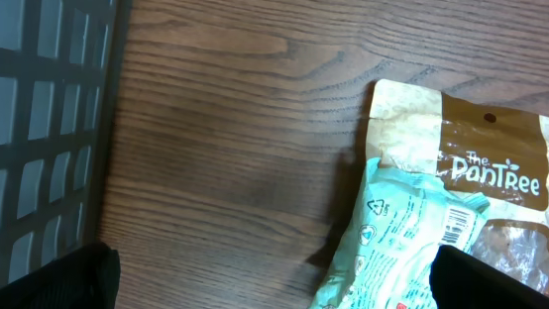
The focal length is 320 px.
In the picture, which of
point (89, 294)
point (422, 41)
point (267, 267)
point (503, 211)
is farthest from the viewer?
point (267, 267)

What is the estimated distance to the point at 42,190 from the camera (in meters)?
0.153

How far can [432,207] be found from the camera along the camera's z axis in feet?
0.604

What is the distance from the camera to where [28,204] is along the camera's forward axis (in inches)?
5.71

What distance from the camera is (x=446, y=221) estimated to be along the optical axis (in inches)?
7.28

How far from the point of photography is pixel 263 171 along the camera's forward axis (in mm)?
237

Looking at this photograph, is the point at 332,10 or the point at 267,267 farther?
the point at 267,267

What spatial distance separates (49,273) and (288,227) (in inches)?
7.17

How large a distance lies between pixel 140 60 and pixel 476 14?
235 mm

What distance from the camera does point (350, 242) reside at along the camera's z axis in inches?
7.81

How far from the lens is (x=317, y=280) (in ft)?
0.809

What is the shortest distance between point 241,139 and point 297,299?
0.131 meters

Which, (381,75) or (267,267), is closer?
(381,75)

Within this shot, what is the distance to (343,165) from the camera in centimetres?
23.4

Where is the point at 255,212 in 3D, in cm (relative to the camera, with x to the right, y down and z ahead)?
(-1.5, 4.3, 24.2)

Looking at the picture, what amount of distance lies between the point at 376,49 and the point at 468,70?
64 millimetres

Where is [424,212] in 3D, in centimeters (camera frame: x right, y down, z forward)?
(8.4, 3.3, 18.3)

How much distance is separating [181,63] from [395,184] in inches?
6.51

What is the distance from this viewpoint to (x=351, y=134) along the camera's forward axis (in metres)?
0.230

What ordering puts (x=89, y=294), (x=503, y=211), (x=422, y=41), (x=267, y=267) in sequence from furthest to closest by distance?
(x=267, y=267) → (x=422, y=41) → (x=503, y=211) → (x=89, y=294)

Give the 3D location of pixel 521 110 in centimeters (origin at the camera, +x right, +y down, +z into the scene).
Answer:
(16.9, -3.0, 22.1)

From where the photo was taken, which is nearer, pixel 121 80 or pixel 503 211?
pixel 503 211

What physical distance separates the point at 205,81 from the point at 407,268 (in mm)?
181
